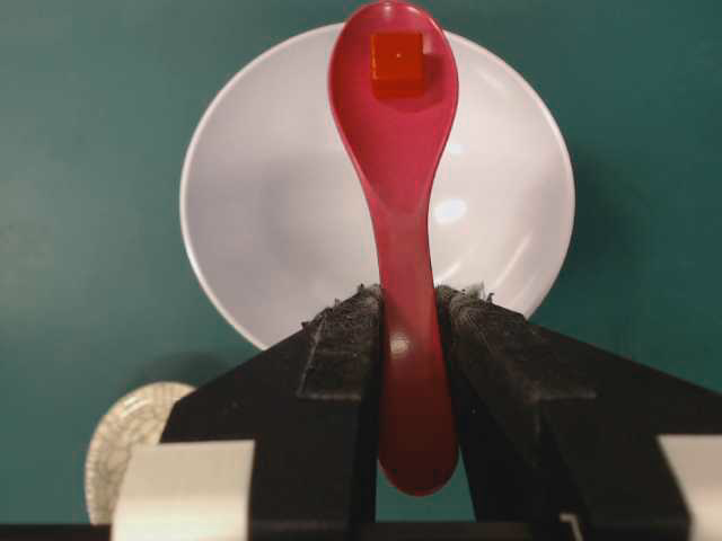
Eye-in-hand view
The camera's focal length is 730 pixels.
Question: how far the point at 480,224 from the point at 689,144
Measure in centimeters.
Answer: 12 cm

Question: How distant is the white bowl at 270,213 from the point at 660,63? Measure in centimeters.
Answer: 21 cm

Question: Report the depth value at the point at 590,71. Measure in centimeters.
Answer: 37 cm

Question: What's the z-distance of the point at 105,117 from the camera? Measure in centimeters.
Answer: 37 cm

